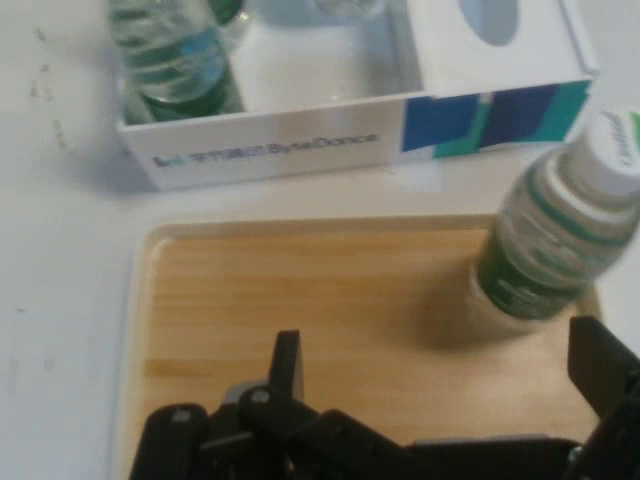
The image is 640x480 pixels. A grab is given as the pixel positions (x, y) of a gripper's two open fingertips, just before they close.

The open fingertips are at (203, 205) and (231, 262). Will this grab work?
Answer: No

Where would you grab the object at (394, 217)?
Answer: [[284, 209], [301, 251]]

